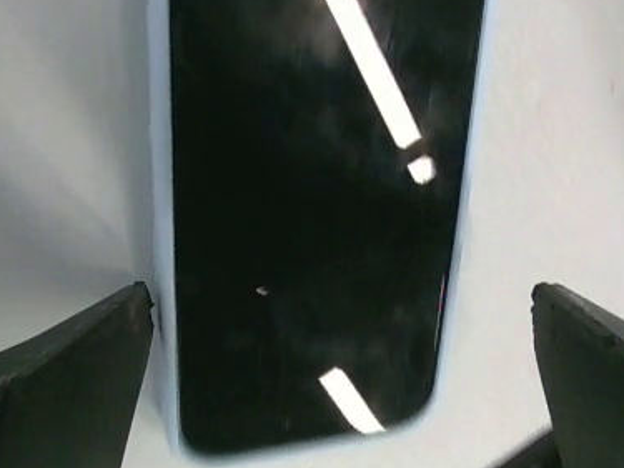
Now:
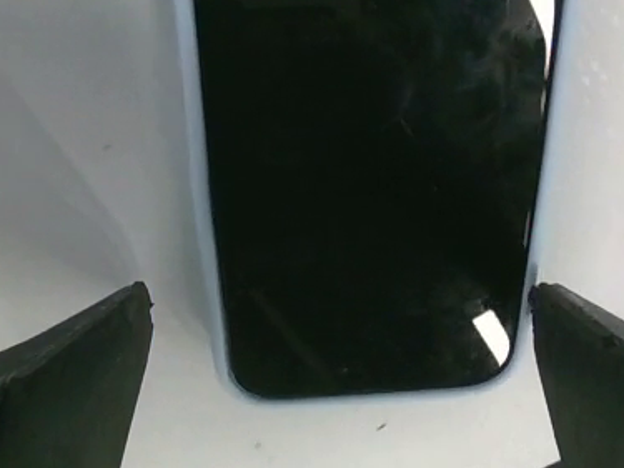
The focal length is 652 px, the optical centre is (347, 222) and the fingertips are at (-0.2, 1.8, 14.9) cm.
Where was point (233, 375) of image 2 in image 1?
[183, 434]
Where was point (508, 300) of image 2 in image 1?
[429, 346]
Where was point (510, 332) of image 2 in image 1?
[429, 372]
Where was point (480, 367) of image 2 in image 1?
[405, 408]
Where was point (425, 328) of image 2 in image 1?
[357, 377]
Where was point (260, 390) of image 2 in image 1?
[207, 447]
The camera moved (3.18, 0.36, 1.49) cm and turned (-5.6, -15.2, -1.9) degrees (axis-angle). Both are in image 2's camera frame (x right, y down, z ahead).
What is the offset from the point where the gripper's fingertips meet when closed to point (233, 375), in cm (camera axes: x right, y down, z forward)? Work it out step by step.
In image 1: (183, 434)
Lens distortion: small
Corrected for the turn = (183, 434) rotated by (5.6, 15.2, 1.9) degrees = (356, 357)
Shift in x = 356 - 233 = 123 px
Pixels from centre = 356 - 347 = 9 px
Depth = (focal length * move right - pixels from centre * move ahead) / shift = (652 * 3.18 - 9 * 1.49) / 123 = (2073.36 - 13.41) / 123 = 2059.95 / 123 = 16.7 cm
Right of the camera = (x - centre x) * depth / focal length = (233 - 347) * 16.7 / 652 = -2.9 cm
Down from the camera = (y - centre y) * depth / focal length = (375 - 222) * 16.7 / 652 = 3.9 cm
From the fingertips = (right, down, depth) - fingertips = (-2.9, 3.9, 16.7) - (-0.2, 1.8, 14.9) = (-2.7, 2.1, 1.8) cm
Between the fingers? no
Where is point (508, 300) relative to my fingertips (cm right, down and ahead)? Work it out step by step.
In image 1: (429, 346)
Lens distortion: small
Corrected for the turn = (429, 346) rotated by (5.6, 15.2, 1.9) degrees = (609, 293)
Shift in x = 609 - 508 = 101 px
Pixels from centre = 609 - 347 = 262 px
Depth = (focal length * move right - pixels from centre * move ahead) / shift = (652 * 3.18 - 262 * 1.49) / 101 = (2073.36 - 390.38) / 101 = 1682.98 / 101 = 16.7 cm
Right of the camera = (x - centre x) * depth / focal length = (508 - 347) * 16.7 / 652 = 4.1 cm
Down from the camera = (y - centre y) * depth / focal length = (300 - 222) * 16.7 / 652 = 2.0 cm
From the fingertips = (right, down, depth) - fingertips = (4.1, 2.0, 16.7) - (-0.2, 1.8, 14.9) = (4.3, 0.2, 1.8) cm
Between the fingers? maybe
